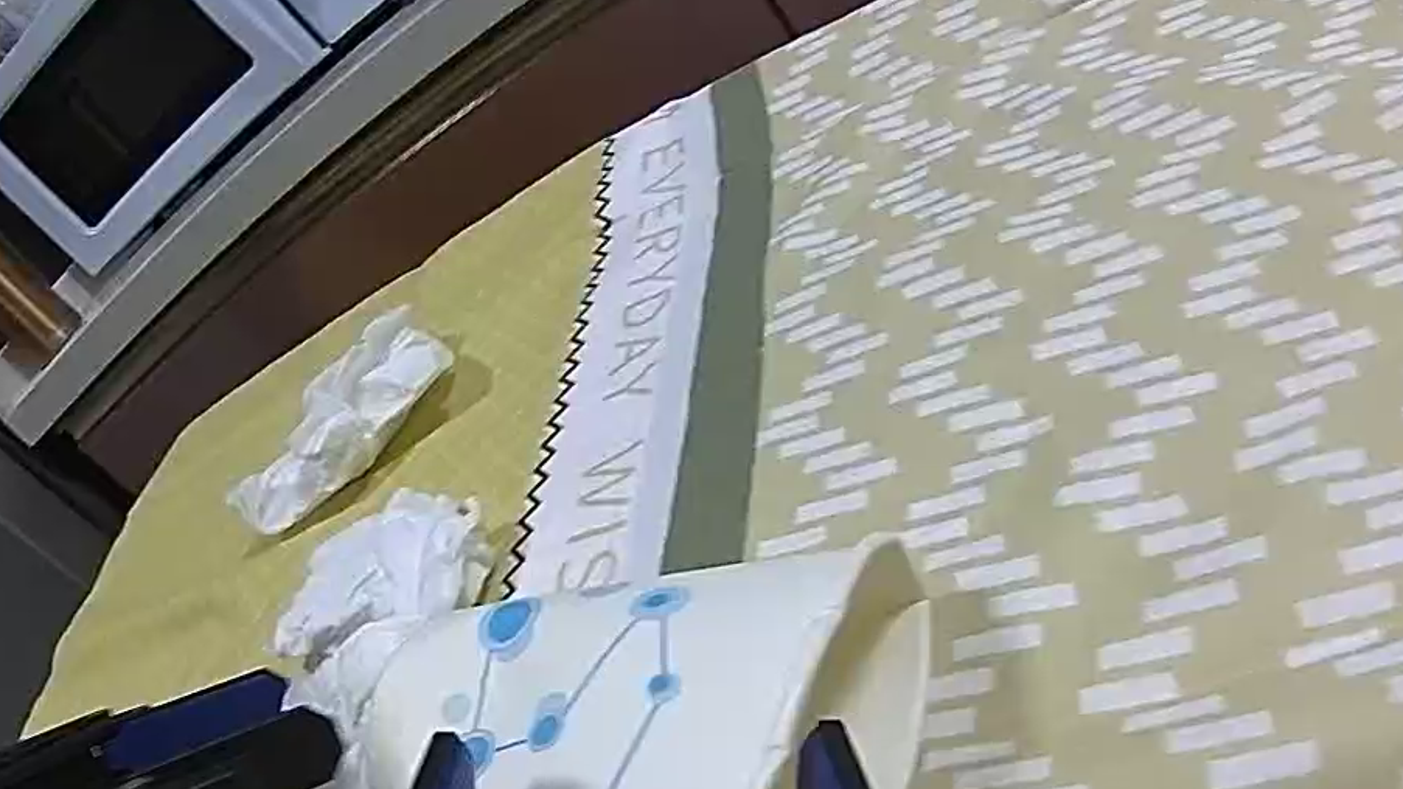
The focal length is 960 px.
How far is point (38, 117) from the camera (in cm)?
77.5
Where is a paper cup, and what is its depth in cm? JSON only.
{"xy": [633, 733], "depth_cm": 12.6}
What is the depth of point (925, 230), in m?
0.232
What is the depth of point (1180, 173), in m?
0.185
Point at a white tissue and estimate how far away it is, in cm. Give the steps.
Location: (356, 404)
Opposite edges: (253, 529), (417, 327)
Size in the image = sqrt((417 - 253)**2 + (529 - 327)**2) = 260 px
Physical size ~ 9.9 cm
Distance from the camera = focal length * physical size / size in the image = 960 * 9.9 / 260 = 36.6 cm
